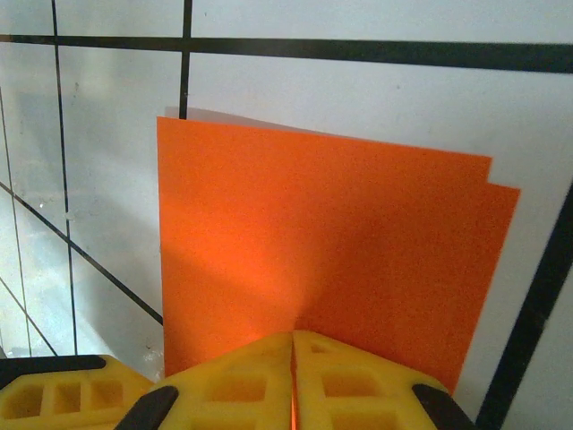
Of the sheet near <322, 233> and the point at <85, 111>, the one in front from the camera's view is the sheet near <322, 233>.
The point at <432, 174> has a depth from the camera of 65 mm.
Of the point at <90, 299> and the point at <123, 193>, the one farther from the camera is the point at <90, 299>.
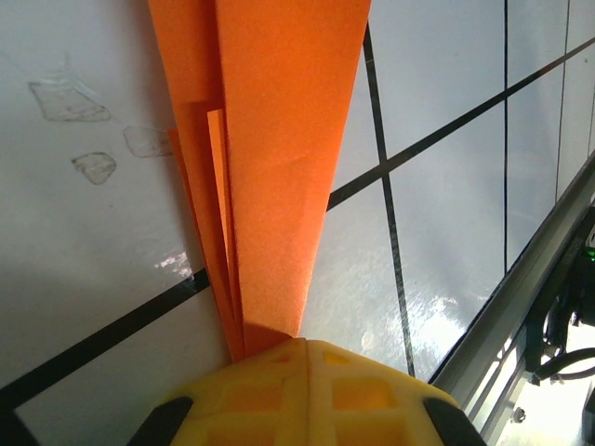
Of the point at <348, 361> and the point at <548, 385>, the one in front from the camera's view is the point at <348, 361>.
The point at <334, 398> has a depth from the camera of 69 mm.
